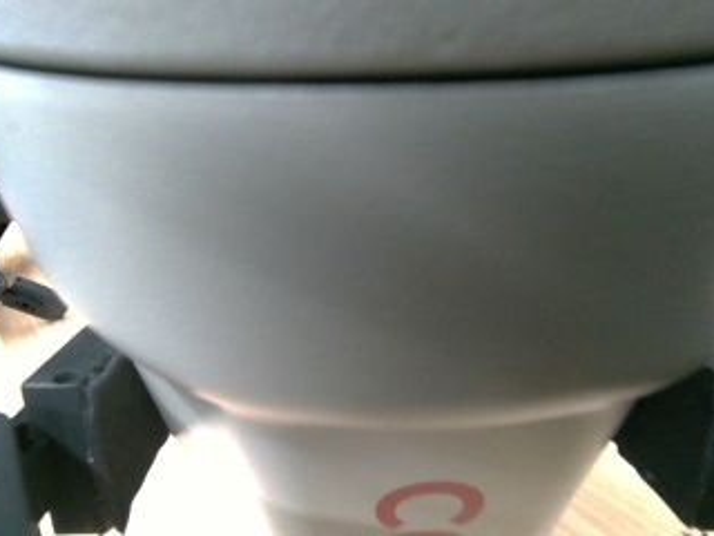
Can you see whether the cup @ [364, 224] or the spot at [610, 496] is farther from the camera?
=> The spot at [610, 496]
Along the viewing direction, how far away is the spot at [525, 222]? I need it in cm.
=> Approximately 4.3 centimetres
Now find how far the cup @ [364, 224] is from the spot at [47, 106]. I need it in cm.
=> Approximately 3.0 centimetres
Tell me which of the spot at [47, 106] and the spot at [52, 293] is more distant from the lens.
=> The spot at [52, 293]
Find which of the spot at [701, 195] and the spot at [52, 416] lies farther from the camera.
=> The spot at [52, 416]
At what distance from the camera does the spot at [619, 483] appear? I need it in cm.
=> Approximately 24.1 centimetres
